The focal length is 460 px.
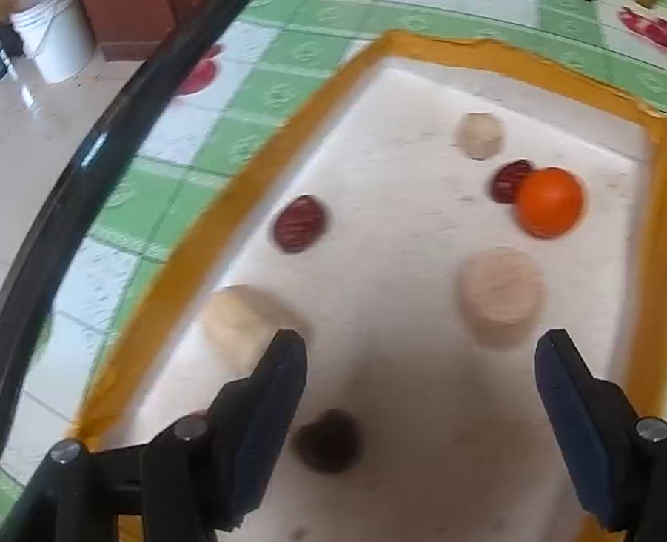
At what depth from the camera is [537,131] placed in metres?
0.24

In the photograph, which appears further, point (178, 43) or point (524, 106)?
point (178, 43)

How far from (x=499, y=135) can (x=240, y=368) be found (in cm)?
17.4

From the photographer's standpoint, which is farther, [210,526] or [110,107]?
[110,107]

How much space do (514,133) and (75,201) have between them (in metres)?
0.26

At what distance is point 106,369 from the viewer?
6.23 inches

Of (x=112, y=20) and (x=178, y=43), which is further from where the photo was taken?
(x=112, y=20)

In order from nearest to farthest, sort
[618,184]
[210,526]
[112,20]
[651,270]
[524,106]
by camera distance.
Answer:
[210,526] < [651,270] < [618,184] < [524,106] < [112,20]

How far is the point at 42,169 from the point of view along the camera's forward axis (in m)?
1.28

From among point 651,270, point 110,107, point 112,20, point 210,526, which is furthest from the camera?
point 112,20

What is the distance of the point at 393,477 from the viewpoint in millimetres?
168

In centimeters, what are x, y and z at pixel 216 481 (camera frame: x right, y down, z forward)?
(-2.2, 3.7, 7.3)

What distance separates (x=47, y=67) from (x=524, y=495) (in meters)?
1.98

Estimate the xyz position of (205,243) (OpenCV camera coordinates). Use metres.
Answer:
(-0.056, -0.011, 0.192)

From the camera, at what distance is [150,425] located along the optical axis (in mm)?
183

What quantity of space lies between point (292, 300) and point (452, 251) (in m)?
0.08

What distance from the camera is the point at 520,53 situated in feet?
0.71

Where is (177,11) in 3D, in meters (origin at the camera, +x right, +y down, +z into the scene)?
(-0.554, -0.819, 1.262)

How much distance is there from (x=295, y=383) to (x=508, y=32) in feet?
1.02

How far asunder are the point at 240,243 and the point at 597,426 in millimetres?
176

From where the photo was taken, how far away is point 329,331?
200 mm

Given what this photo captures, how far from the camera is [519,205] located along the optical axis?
0.20 metres

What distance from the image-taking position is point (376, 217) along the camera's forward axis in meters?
0.23
